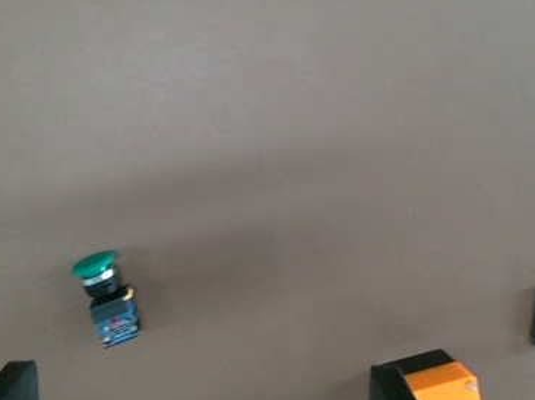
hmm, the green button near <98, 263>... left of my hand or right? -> Left
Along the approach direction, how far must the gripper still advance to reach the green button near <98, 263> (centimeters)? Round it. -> 32 centimeters
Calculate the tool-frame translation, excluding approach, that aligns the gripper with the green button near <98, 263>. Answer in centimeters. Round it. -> Left: 11 centimeters, down: 5 centimeters
